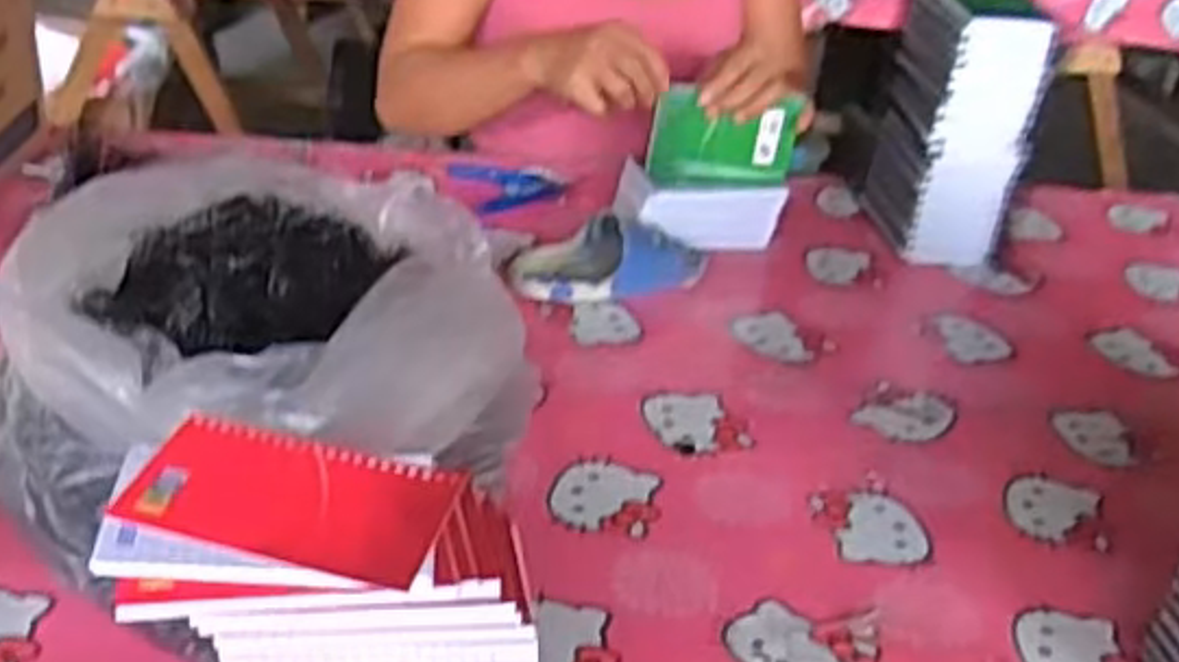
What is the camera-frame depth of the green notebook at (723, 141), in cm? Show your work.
Edge pixels: (650, 132), (795, 148)
True size across the view ≈ 13.1 cm
Size in the image = √((795 - 650)² + (148 - 132)²) = 146 px
Focal length ≈ 1260 px
Distance from the camera = focal length · true size / size in the image = 1260 · 13.1 / 146 = 113.1 cm
